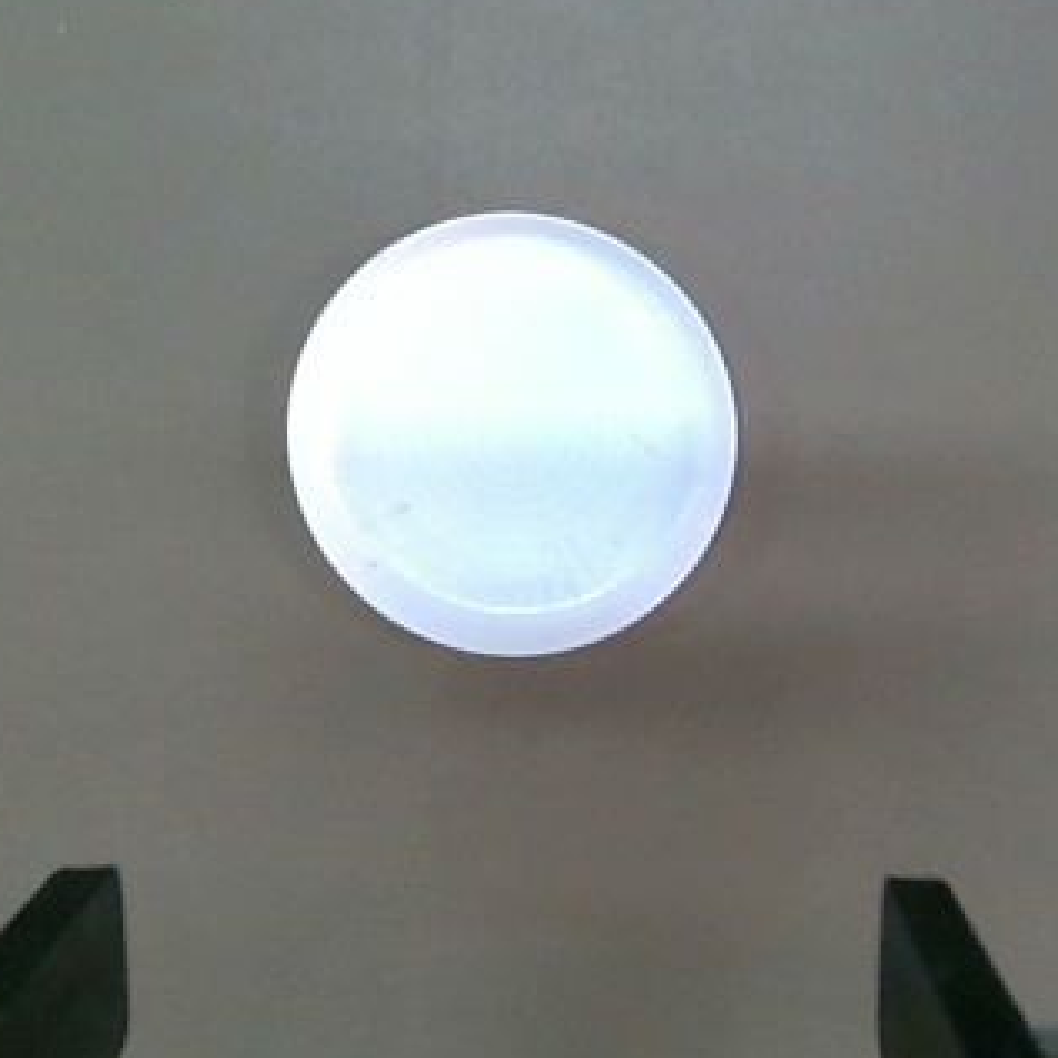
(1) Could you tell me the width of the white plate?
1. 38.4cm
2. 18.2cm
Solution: 2
